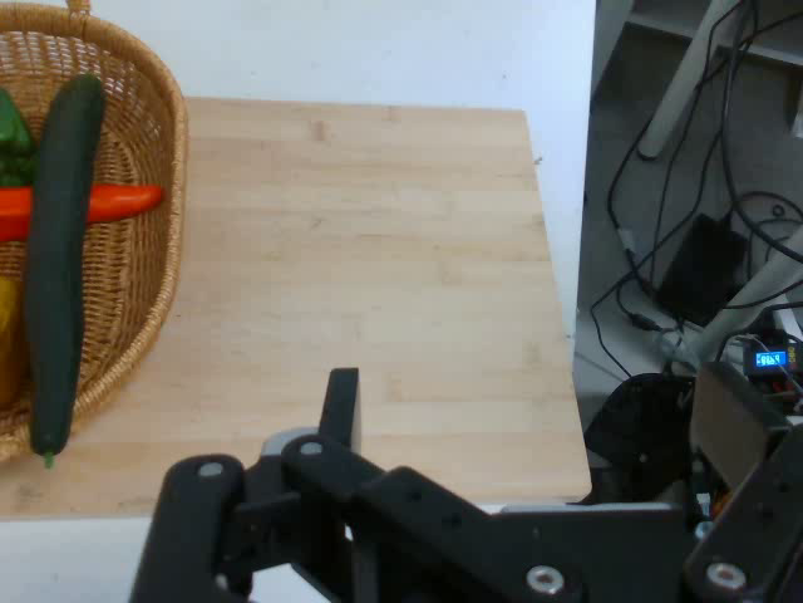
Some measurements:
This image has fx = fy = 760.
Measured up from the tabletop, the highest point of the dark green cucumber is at 9.2 centimeters.
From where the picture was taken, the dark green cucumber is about 45.9 centimeters away.
